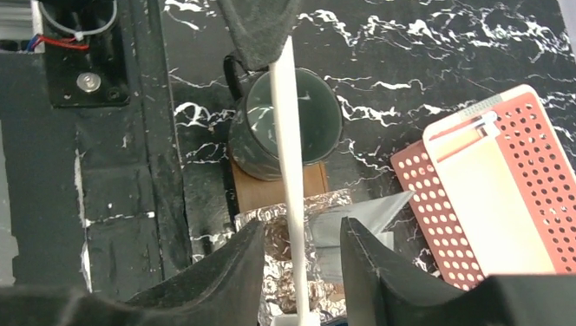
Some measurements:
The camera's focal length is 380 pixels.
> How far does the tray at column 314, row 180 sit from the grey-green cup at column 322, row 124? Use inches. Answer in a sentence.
Going straight from the grey-green cup at column 322, row 124 to the tray at column 314, row 180 covers 3 inches.
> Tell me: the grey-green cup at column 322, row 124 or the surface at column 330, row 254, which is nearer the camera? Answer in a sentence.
Between the grey-green cup at column 322, row 124 and the surface at column 330, row 254, the one that comes first in depth is the surface at column 330, row 254.
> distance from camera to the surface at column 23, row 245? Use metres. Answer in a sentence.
Relative to the camera, the surface at column 23, row 245 sits at a depth of 0.33 metres.
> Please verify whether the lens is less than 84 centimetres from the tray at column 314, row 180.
Yes
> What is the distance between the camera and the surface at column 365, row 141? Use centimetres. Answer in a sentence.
From where the picture was taken, the surface at column 365, row 141 is about 47 centimetres away.
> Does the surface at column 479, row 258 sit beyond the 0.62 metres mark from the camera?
No
